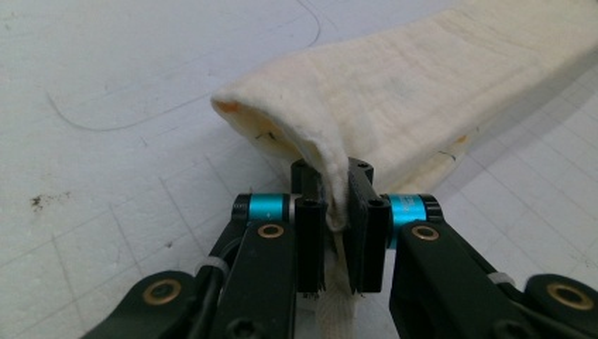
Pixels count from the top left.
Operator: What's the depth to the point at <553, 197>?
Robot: 0.13 m from the camera.
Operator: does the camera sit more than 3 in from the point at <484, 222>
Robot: yes
